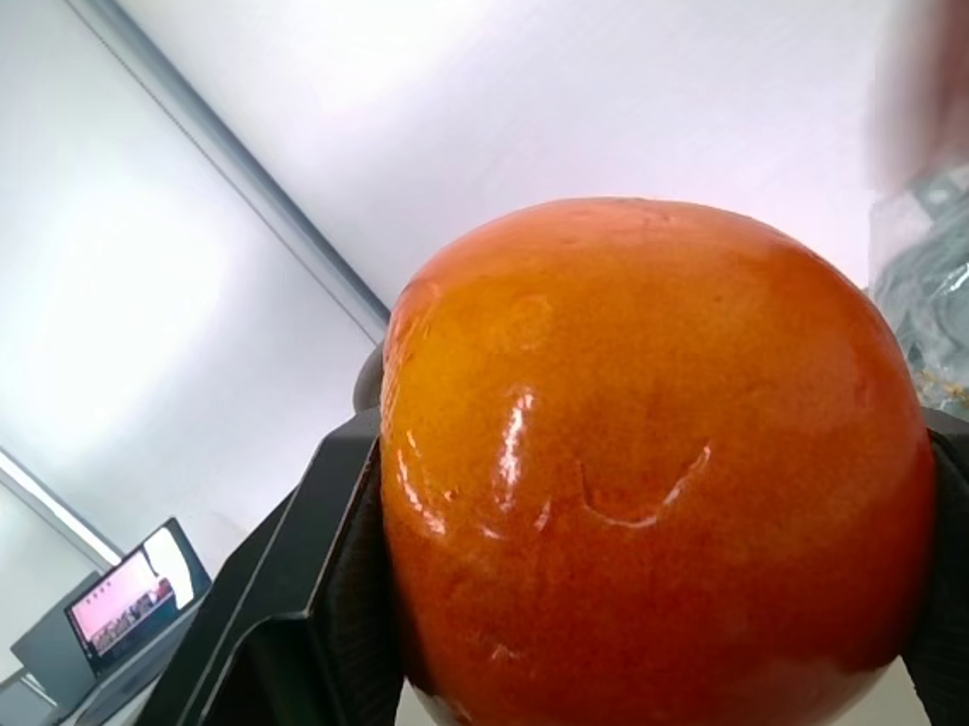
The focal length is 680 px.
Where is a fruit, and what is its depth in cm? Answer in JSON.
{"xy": [650, 485], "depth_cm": 5.9}
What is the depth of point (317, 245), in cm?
110.9
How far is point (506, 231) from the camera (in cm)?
7.8
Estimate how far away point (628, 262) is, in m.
0.068
